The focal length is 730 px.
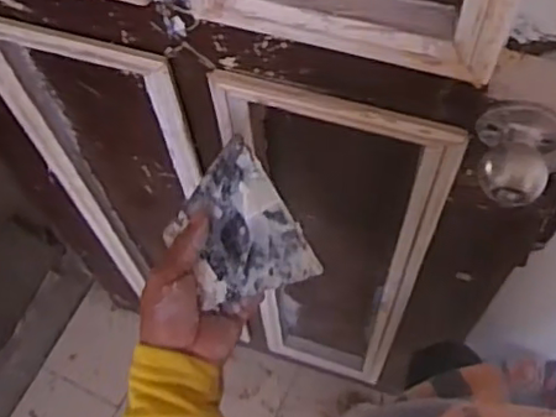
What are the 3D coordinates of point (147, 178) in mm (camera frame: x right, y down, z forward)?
(-178, -41, 998)

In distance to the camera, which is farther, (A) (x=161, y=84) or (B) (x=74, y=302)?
(B) (x=74, y=302)

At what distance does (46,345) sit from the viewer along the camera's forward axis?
171.3cm

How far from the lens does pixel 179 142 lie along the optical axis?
787mm

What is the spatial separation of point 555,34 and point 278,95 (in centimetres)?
24.7

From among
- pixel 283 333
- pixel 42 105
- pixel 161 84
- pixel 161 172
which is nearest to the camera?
pixel 161 84

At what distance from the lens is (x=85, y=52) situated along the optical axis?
67.0 cm

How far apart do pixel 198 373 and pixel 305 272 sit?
0.112 meters

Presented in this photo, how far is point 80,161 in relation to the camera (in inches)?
38.98

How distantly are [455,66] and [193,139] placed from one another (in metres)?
0.334

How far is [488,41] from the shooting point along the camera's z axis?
1.579ft

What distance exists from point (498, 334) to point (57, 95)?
2.430 feet

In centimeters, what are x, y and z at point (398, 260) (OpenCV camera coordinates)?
(14.8, 6.3, 89.8)

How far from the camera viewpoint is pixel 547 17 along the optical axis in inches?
18.33

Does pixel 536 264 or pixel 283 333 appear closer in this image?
pixel 536 264

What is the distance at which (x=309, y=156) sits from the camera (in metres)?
0.861

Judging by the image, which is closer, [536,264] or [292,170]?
[292,170]

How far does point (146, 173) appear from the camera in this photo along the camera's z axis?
97.6 centimetres

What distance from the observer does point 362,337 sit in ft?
4.228

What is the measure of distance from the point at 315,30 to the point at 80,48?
25.1 centimetres

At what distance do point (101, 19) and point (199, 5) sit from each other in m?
0.131

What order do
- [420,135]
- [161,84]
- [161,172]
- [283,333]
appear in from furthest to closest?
[283,333]
[161,172]
[161,84]
[420,135]

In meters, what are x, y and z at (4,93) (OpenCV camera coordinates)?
(-0.302, -0.127, 0.804)
